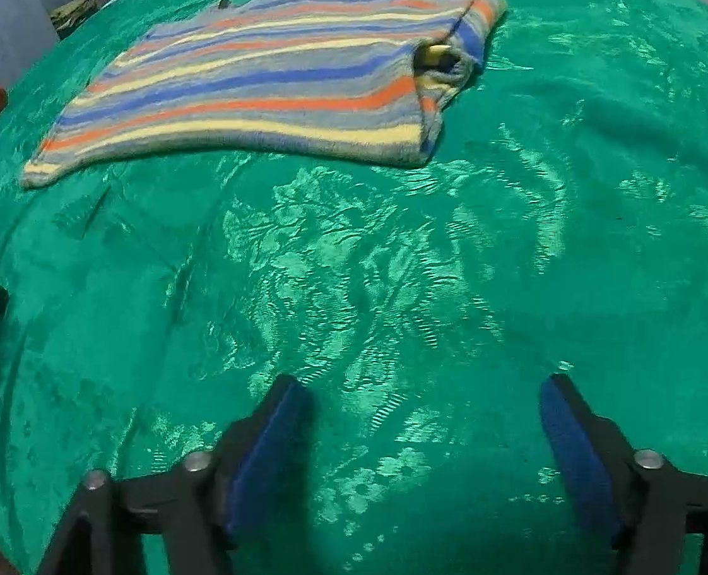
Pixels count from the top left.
- front-most of pixel <467, 336>, pixel <519, 186>: pixel <467, 336>
- front-most of pixel <493, 176>, pixel <394, 54>: pixel <493, 176>
- front-most of pixel <666, 68>, pixel <611, 296>: pixel <611, 296>
- pixel <611, 296> to pixel <519, 186> straight line: 58 mm
- pixel <394, 54>–pixel <493, 176> distance: 89 mm
- pixel <666, 68> to pixel <467, 336> straight line: 221 mm
- pixel <304, 473> camera range: 107 mm
